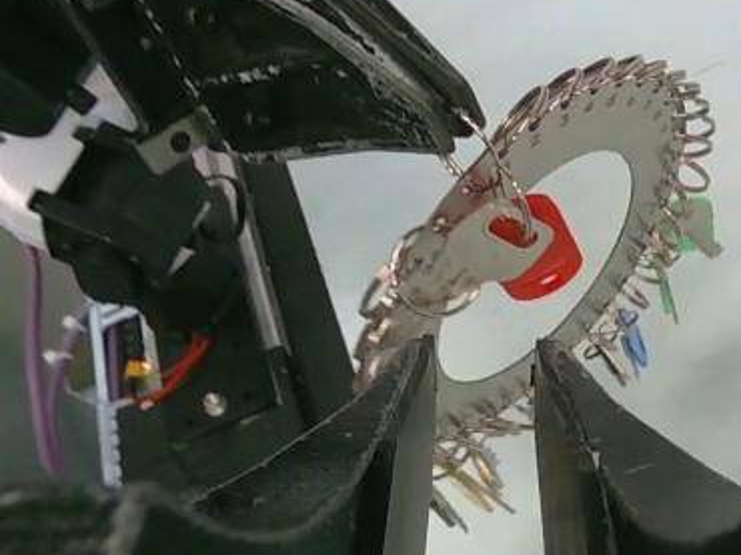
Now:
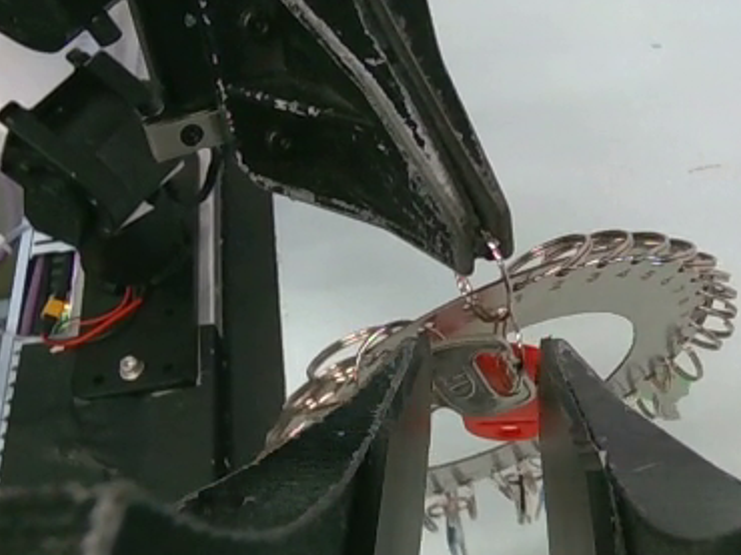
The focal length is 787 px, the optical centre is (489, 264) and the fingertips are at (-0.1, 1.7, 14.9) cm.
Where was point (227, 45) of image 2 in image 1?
[184, 47]
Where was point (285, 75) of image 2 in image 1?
[242, 56]
